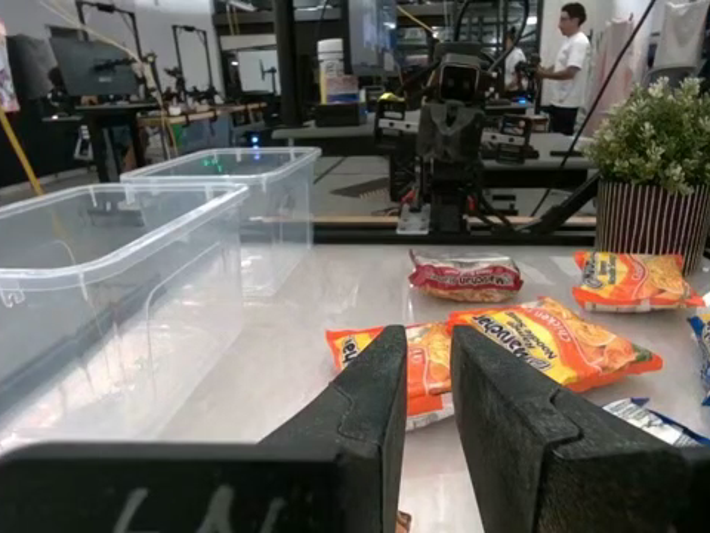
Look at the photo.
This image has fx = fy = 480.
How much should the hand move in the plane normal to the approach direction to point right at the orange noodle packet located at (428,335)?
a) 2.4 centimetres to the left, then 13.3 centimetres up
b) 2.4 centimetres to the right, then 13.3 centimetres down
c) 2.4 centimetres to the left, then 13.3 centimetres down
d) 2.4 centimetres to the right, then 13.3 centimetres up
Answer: b
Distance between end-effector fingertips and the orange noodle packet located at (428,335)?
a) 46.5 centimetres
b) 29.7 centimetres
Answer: b
